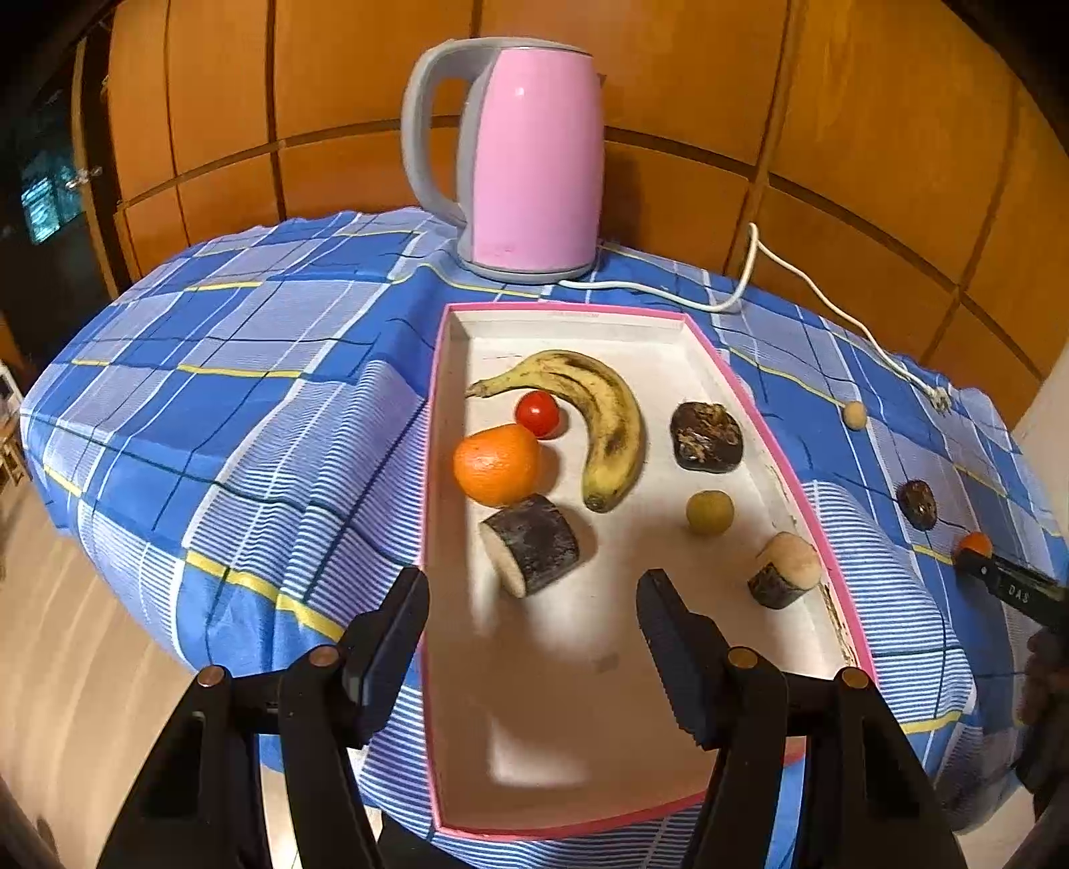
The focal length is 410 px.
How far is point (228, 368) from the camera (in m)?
0.270
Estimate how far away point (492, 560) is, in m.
0.172
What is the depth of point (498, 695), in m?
0.141
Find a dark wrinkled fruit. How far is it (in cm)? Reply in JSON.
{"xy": [707, 436], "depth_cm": 21.1}
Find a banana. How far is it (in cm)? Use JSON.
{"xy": [576, 378], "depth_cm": 23.6}
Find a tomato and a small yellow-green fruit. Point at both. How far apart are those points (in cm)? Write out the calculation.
Tomato: at (536, 412), depth ~ 21.7 cm
Small yellow-green fruit: at (710, 511), depth ~ 18.4 cm
Offset across the image ~ 9.8 cm
Depth offset = 21.7 - 18.4 = 3.3 cm
Distance = sqrt(offset across the image**2 + depth offset**2) = sqrt(9.8**2 + 3.3**2) = 10.3 cm
